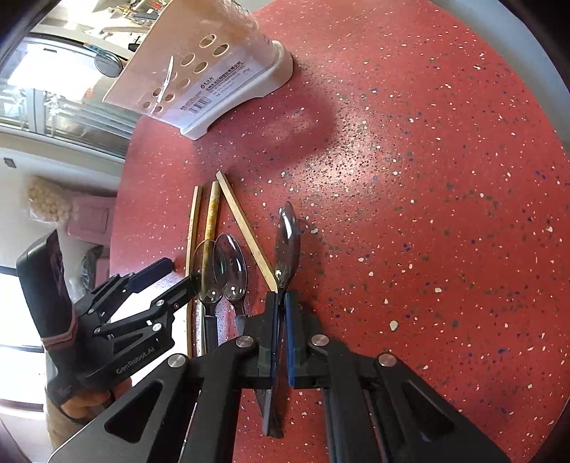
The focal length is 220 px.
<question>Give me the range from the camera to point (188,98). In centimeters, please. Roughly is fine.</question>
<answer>17 cm</answer>
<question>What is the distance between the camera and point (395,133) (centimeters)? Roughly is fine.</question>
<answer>11 cm</answer>
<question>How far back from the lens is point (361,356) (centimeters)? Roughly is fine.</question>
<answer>7 cm</answer>
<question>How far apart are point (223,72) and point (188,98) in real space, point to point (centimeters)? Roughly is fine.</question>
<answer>5 cm</answer>
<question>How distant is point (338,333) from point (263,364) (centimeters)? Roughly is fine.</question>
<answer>6 cm</answer>
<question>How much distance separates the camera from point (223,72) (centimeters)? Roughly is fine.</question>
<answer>14 cm</answer>
